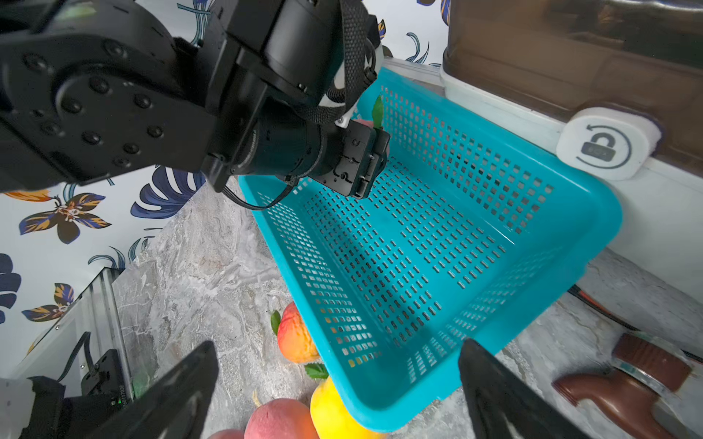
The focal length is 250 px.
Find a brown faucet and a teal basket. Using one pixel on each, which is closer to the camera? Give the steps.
Brown faucet: pixel (623, 398), depth ≈ 19.8 cm
Teal basket: pixel (413, 269), depth ≈ 32.2 cm
Comparison: 19.8 < 32.2
Closer to the camera: brown faucet
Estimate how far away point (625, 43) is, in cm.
15.1
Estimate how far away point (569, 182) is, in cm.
20.5
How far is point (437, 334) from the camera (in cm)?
26.5
